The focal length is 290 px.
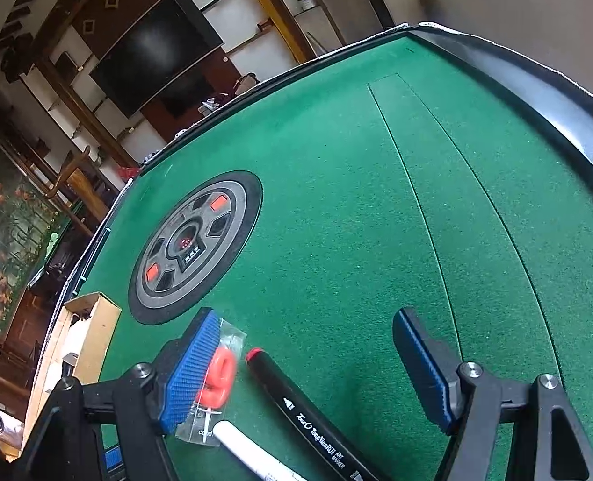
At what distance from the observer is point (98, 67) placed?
6.039ft

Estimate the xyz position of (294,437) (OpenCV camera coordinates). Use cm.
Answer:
(-0.2, 11.1, 13.4)

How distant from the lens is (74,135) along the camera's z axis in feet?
7.78

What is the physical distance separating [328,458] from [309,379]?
0.06 meters

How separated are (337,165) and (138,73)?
8.675 feet

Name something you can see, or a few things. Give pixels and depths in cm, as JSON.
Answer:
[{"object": "black marker", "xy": [323, 429], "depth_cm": 11.1}, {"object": "white marker", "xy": [263, 462], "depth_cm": 11.5}, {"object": "box", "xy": [94, 331], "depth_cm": 27.1}, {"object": "packet", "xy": [216, 382], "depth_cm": 16.5}]

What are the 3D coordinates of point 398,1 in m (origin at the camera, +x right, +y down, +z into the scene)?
(0.655, -1.571, 1.309)

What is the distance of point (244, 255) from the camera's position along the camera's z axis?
0.845 ft

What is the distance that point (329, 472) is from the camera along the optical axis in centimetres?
11.1

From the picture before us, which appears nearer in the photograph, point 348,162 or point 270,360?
point 270,360

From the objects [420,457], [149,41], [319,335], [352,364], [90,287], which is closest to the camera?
[420,457]

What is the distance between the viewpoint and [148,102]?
2276 millimetres

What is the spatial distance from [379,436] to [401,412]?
0.02m

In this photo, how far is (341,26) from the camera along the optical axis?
171.1 centimetres

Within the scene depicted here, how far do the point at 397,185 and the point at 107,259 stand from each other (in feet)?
1.75

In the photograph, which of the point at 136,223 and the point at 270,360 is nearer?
the point at 270,360

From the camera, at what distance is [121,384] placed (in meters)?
0.06

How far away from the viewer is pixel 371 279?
0.18 m
